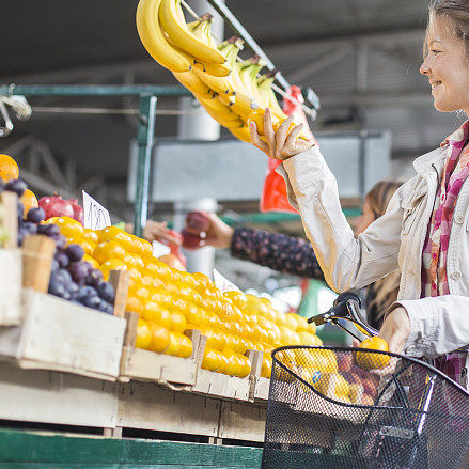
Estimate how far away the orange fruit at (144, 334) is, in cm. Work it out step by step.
Edge pixels: (144, 320), (142, 349)
Real span ≈ 5.5 cm
Span in pixels = √((144 - 142)² + (349 - 320)²) = 29 px
Focal length ≈ 820 px
Distance from the camera = focal length · real span / span in pixels = 820 · 5.5 / 29 = 155.5 cm
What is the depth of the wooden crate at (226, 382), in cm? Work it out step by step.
Edge pixels: (195, 381), (257, 382)
Real span ≈ 14.3 cm
Span in pixels = √((257 - 195)² + (382 - 381)²) = 62 px
Distance from the camera = focal length · real span / span in pixels = 820 · 14.3 / 62 = 189.1 cm
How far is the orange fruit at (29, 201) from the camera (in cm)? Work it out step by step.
Edge pixels: (25, 189), (37, 207)
Real span ≈ 5.6 cm
Span in pixels = √((37 - 25)² + (207 - 189)²) = 22 px
Distance from the camera = focal length · real span / span in pixels = 820 · 5.6 / 22 = 208.7 cm
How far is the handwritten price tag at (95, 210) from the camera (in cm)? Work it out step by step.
Edge pixels: (86, 192), (86, 228)
Real span ≈ 10.9 cm
Span in pixels = 228 - 192 = 36 px
Distance from the camera = focal length · real span / span in pixels = 820 · 10.9 / 36 = 248.3 cm
